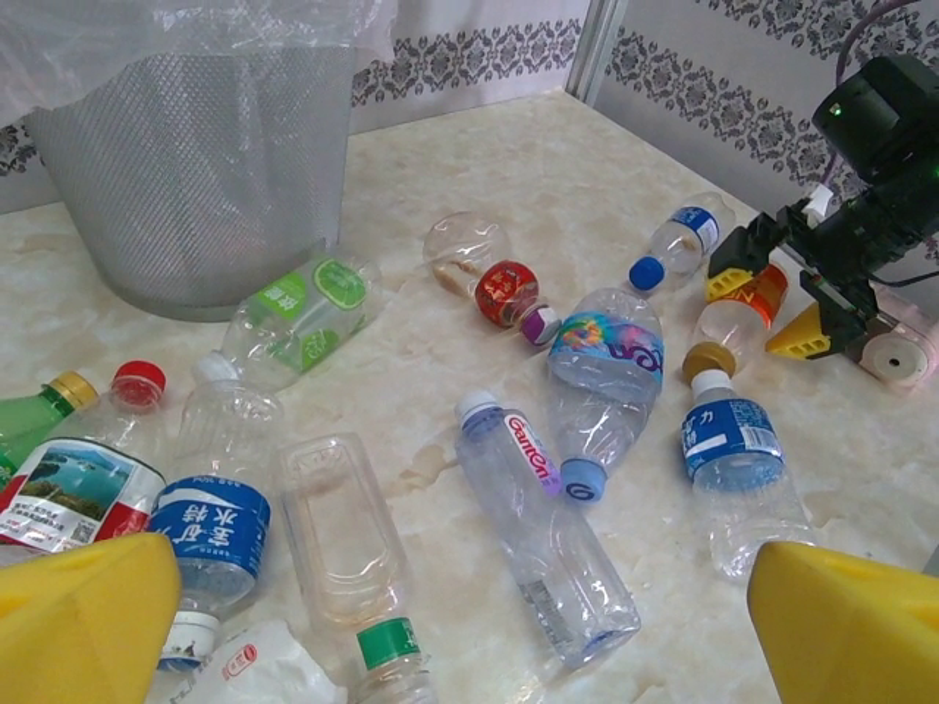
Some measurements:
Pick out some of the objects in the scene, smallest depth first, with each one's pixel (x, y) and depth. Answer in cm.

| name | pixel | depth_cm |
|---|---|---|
| white plastic wrapper | [263, 663] | 26.5 |
| plastic bottle with blue label | [214, 515] | 30.5 |
| bottle with red cap | [96, 477] | 31.6 |
| clear plastic bottle | [580, 602] | 32.6 |
| green plastic bottle | [25, 423] | 34.1 |
| clear plastic bottle | [349, 558] | 36.2 |
| silver mesh trash can | [191, 184] | 37.7 |
| clear plastic bottle | [593, 431] | 41.2 |
| bottle with green label | [295, 321] | 41.8 |
| clear plastic bottle | [746, 496] | 43.0 |
| plastic bottle with blue label | [606, 358] | 44.9 |
| bottle with red label | [468, 254] | 53.9 |
| clear plastic bottle | [458, 250] | 54.0 |

